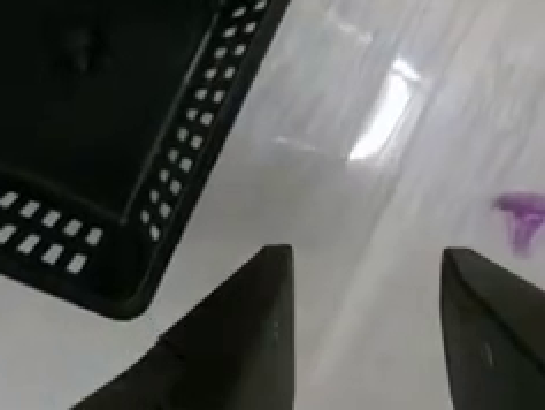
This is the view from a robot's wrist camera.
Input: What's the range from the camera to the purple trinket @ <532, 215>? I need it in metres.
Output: Maybe 0.262 m.
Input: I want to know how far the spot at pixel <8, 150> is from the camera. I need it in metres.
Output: I'd estimate 0.236 m.
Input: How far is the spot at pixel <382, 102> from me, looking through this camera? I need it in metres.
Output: Estimated at 0.253 m.
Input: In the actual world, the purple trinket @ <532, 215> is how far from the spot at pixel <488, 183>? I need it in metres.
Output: Somewhere around 0.020 m.
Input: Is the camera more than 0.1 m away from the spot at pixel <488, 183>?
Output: Yes.
